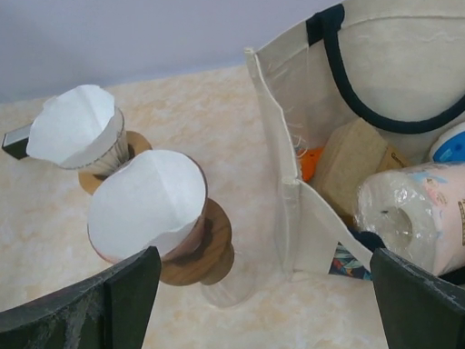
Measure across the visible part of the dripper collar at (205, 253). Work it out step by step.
Physical size ~ 7.9 cm
Opposite edges: (181, 286), (229, 221)
Apparent size = sqrt((229 - 181)**2 + (286 - 221)**2) = 81 px
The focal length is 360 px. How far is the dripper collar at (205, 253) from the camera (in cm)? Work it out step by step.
Distance = focal length * physical size / apparent size = 360 * 7.9 / 81 = 35.1 cm
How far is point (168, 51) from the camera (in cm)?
71.6
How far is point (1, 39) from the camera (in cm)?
71.2
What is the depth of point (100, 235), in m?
0.301
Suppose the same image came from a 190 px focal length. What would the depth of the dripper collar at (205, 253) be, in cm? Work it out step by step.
Distance = focal length * physical size / apparent size = 190 * 7.9 / 81 = 18.5 cm
